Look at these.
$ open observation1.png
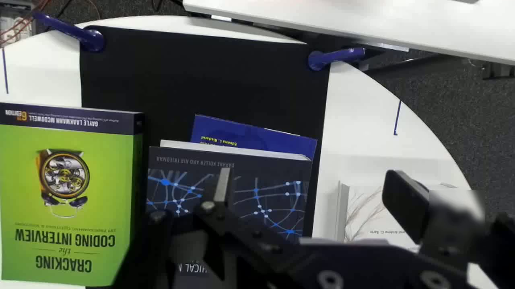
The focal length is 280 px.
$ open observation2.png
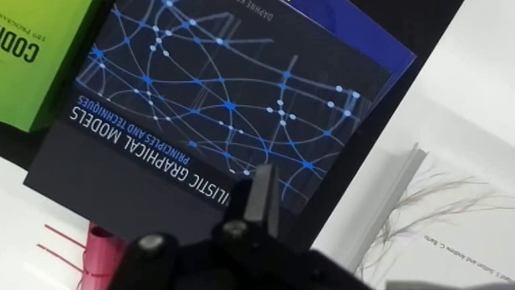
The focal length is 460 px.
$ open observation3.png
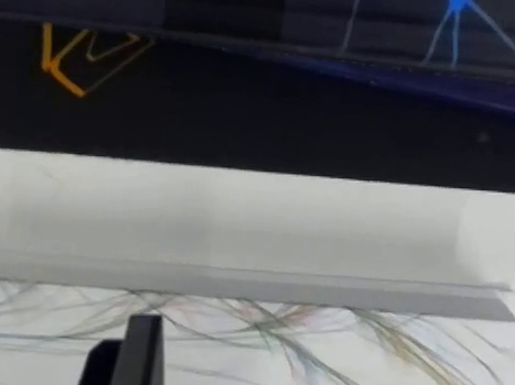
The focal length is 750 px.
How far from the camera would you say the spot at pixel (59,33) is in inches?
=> approx. 11.4 inches
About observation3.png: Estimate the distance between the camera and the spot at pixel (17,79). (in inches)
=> approx. 11.6 inches
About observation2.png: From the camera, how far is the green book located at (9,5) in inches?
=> approx. 16.0 inches
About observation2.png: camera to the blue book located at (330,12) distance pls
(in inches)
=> approx. 15.3 inches
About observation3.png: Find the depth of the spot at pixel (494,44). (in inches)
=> approx. 7.7 inches
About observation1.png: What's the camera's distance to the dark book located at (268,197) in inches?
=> approx. 14.4 inches
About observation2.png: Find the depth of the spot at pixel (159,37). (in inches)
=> approx. 14.3 inches
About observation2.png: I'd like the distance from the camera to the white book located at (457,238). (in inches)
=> approx. 16.9 inches
